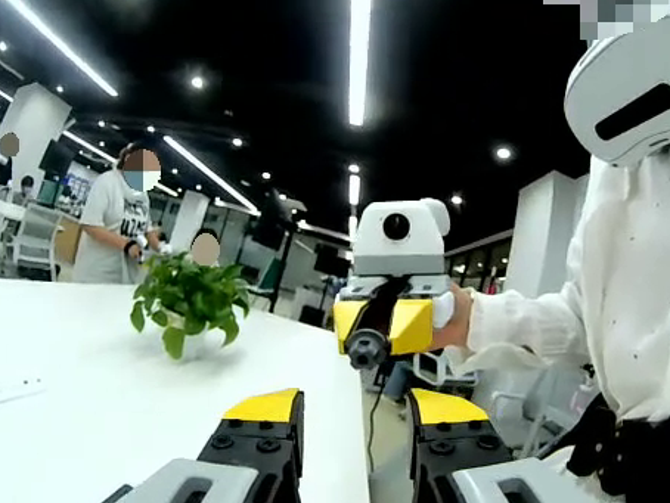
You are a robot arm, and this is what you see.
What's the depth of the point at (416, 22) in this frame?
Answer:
1.80 metres
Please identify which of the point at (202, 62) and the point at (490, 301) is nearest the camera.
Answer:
the point at (490, 301)
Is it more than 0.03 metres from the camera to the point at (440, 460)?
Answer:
yep
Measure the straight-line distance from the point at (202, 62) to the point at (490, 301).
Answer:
3.65 metres
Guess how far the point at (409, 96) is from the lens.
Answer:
2.65 metres
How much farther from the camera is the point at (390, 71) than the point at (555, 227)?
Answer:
0.36 metres
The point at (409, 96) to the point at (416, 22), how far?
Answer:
0.88 metres
